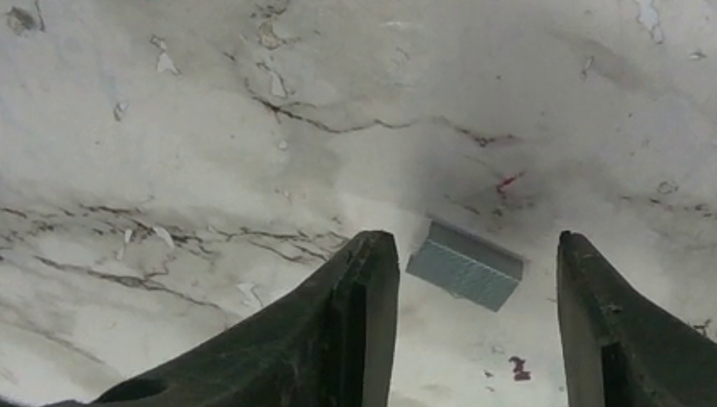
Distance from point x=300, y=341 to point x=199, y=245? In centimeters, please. 10.2 centimeters
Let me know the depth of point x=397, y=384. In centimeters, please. 20.5 centimeters
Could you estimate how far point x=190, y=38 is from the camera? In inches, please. 6.0 inches
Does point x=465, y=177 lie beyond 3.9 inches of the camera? yep
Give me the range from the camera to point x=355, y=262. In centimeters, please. 12.6 centimeters
